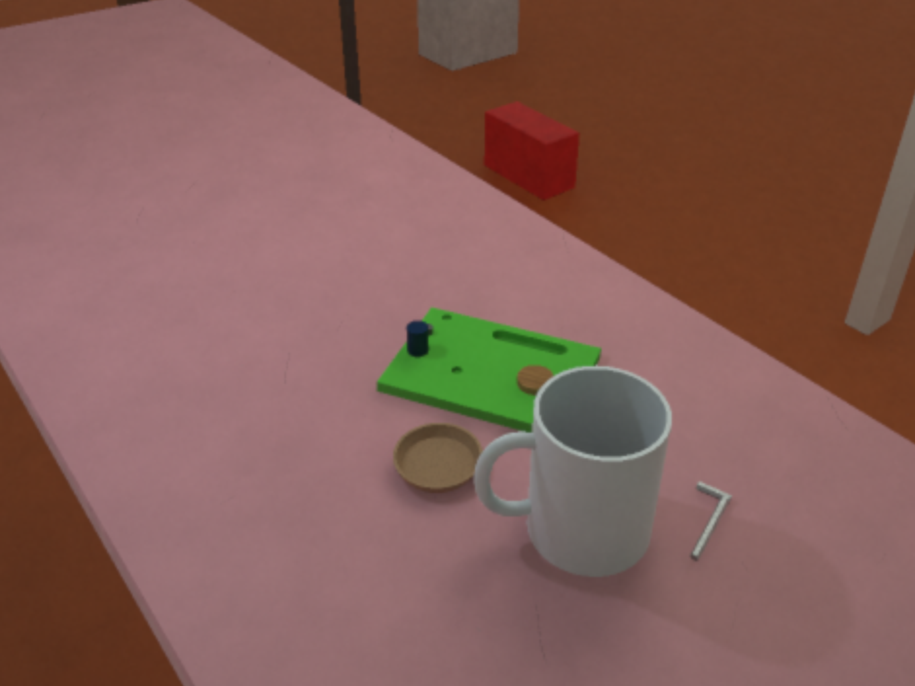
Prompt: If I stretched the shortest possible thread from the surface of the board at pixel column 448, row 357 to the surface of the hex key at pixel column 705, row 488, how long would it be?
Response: 10.1 cm

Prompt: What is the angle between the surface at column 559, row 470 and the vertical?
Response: 0 deg

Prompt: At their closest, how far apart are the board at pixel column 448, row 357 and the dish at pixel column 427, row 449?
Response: 2.3 cm

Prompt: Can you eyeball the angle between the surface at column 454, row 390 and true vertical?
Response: 89 deg

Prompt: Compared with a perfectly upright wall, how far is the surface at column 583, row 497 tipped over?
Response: 0 deg

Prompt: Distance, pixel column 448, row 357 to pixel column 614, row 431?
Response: 17.7 cm

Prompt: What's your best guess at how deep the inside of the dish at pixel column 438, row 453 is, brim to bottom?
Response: 0.9 cm

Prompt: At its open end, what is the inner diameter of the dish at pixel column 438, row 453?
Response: 5.9 cm

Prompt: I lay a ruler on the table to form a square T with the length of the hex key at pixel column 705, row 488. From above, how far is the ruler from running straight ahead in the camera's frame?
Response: 56 deg

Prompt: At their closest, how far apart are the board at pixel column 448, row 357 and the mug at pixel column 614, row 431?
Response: 3.6 cm

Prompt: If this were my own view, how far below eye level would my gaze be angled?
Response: 39 deg

